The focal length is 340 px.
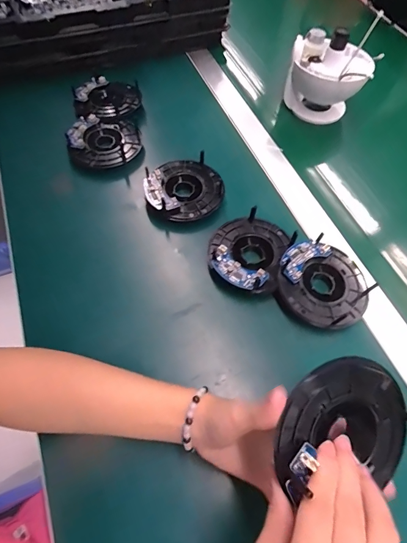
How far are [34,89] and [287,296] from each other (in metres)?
0.606

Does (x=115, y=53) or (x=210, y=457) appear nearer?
(x=210, y=457)

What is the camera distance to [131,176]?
487 mm

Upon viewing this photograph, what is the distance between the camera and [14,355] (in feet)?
0.958

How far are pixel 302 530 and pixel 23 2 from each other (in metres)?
0.785

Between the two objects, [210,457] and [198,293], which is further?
[198,293]

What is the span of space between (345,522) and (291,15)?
1.334m

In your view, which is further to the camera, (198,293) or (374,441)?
(198,293)

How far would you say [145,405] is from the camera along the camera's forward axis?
0.285 m

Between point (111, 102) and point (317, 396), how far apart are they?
1.654 ft

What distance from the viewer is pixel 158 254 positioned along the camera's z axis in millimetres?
417

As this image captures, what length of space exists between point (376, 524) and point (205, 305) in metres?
0.235

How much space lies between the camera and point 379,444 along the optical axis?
23.1 cm

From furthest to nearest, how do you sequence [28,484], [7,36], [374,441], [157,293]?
[7,36], [28,484], [157,293], [374,441]

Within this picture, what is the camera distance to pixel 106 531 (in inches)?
12.08

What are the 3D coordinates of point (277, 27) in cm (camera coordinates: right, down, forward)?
(24.3, -80.2, 111.8)

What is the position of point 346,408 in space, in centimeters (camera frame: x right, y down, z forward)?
(9.4, 9.0, 22.3)

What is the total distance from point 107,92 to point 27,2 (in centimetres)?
22.7

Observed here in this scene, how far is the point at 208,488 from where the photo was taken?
0.325 meters

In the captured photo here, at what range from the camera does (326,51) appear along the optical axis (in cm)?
50.2

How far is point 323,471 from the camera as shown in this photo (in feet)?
0.650

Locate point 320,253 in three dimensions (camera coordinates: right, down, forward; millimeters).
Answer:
(132, -20, 383)

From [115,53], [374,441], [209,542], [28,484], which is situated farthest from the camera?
[115,53]
